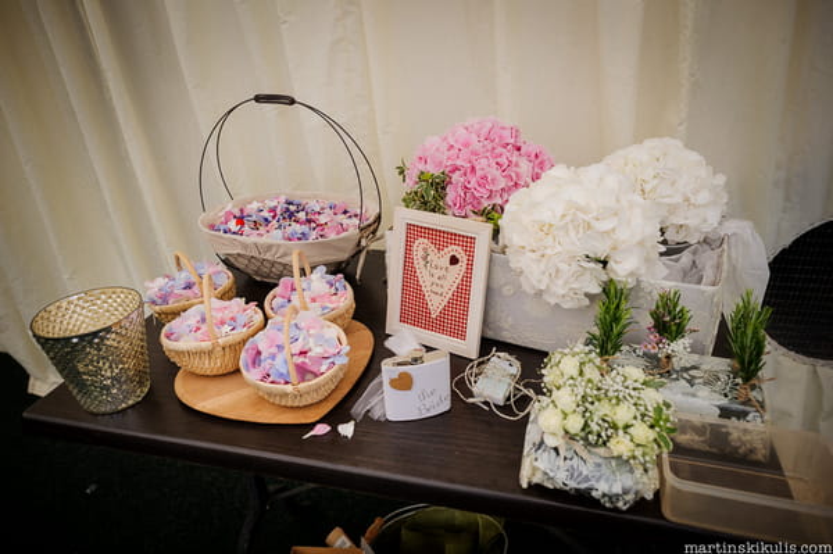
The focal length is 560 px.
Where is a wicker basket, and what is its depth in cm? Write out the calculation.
Position in the image: (281, 250)
Opposite edges: (203, 208), (381, 218)
Apparent size = sqrt((381 - 203)**2 + (218 - 208)**2) = 178 px
True size ~ 32.9 cm
Distance = focal length * true size / apparent size = 560 * 32.9 / 178 = 103.5 cm
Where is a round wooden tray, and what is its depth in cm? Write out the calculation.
Position in the image: (258, 407)
Opposite edges: (183, 403), (367, 364)
Apparent size = sqrt((367 - 183)**2 + (403 - 364)**2) = 188 px
True size ~ 28.4 cm
Distance = focal length * true size / apparent size = 560 * 28.4 / 188 = 84.6 cm
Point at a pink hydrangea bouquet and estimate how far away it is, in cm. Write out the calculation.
Position in the image: (472, 170)
Opposite edges: (406, 186), (544, 152)
Apparent size = sqrt((544 - 406)**2 + (186 - 152)**2) = 142 px
True size ~ 22.8 cm
Distance = focal length * true size / apparent size = 560 * 22.8 / 142 = 89.9 cm
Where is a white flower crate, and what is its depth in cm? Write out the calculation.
Position in the image: (575, 322)
Opposite edges: (483, 314), (722, 306)
Apparent size = sqrt((722 - 483)**2 + (314 - 306)**2) = 239 px
True size ~ 36.3 cm
Distance = focal length * true size / apparent size = 560 * 36.3 / 239 = 85.1 cm
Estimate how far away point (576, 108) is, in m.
1.12
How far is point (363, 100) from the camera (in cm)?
123.8
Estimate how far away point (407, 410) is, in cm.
77.9
